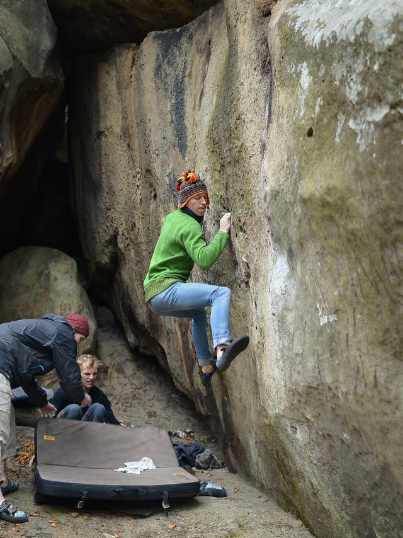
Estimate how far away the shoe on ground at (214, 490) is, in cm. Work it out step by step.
Opposite edges: (199, 488), (226, 491)
Physical span ≈ 22.0 cm
Span in the image = √((226 - 199)² + (491 - 488)²) = 27 px
Focal length ≈ 740 px
Depth = focal length · physical span / span in the image = 740 · 22.0 / 27 = 603.0 cm
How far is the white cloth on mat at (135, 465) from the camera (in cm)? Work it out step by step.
Opposite edges: (115, 471), (152, 460)
Physical span ≈ 32.0 cm
Span in the image = √((152 - 115)² + (471 - 460)²) = 39 px
Depth = focal length · physical span / span in the image = 740 · 32.0 / 39 = 607.2 cm
